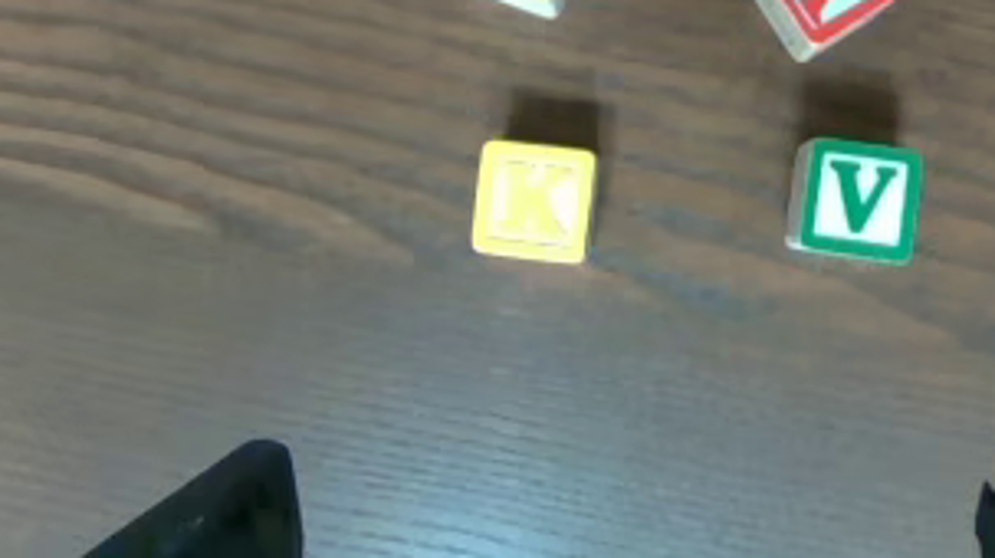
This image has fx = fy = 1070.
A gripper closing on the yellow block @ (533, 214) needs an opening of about 1.2 in.
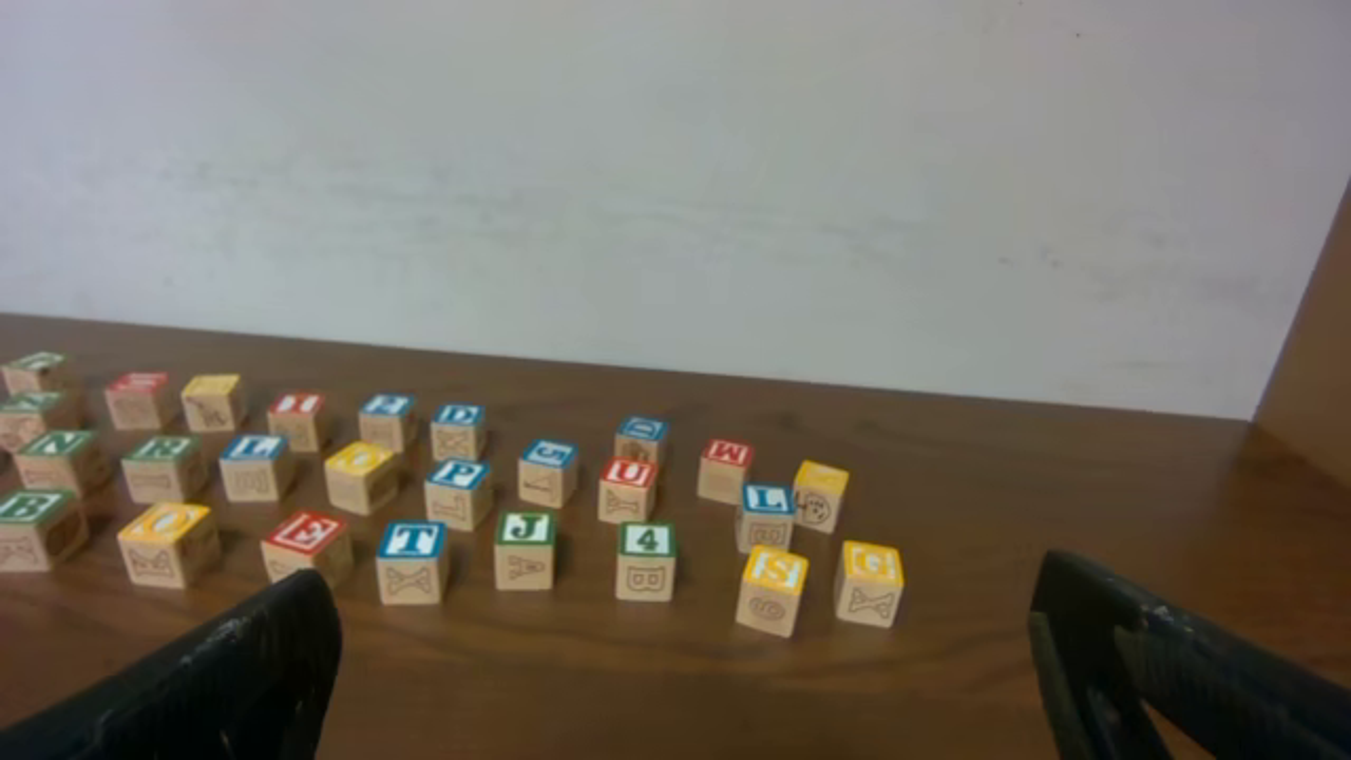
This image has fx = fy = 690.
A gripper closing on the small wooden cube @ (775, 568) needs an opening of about 1.2 in.
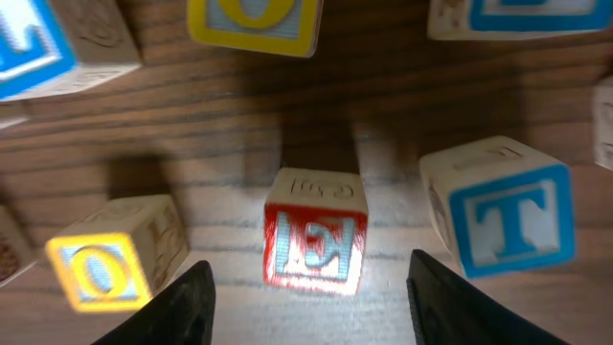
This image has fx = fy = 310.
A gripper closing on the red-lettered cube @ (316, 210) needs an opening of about 1.1 in.
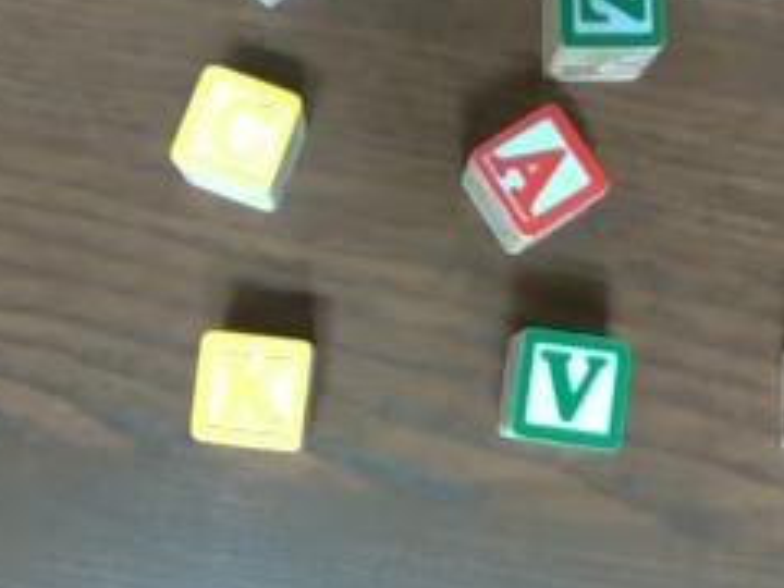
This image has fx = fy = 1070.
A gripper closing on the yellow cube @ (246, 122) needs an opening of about 1.3 in.
